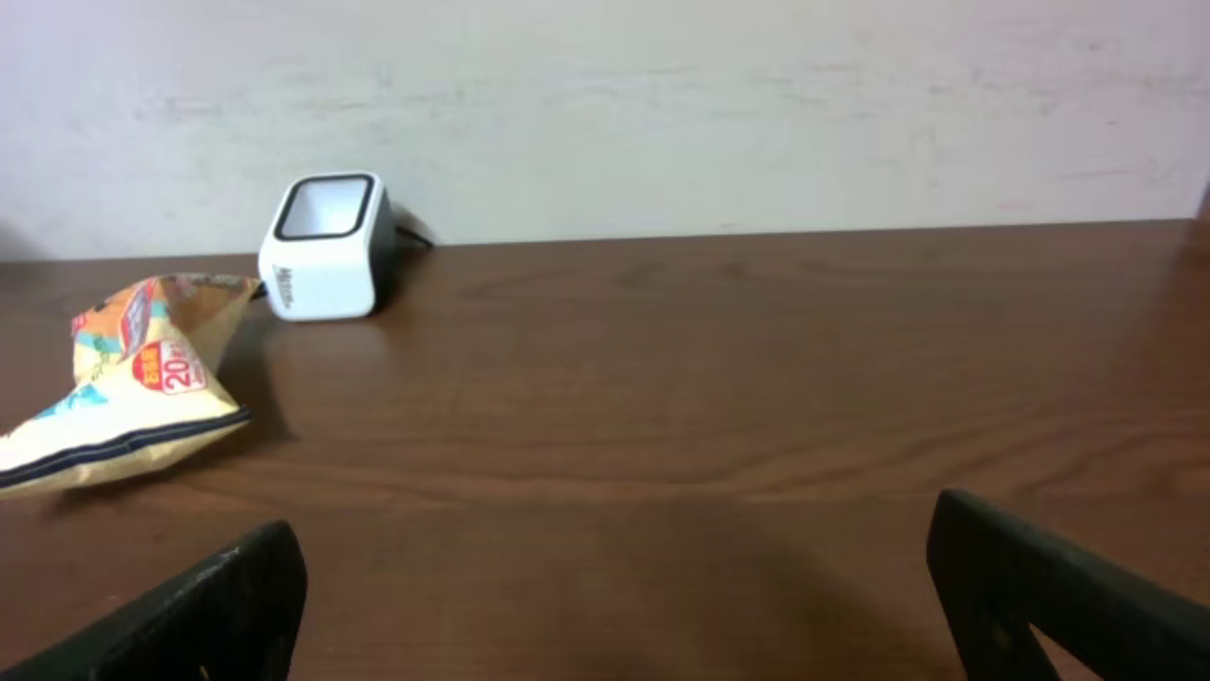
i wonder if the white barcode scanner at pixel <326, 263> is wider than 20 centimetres Nope.
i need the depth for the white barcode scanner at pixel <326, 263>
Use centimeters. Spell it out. Forty-seven centimetres.
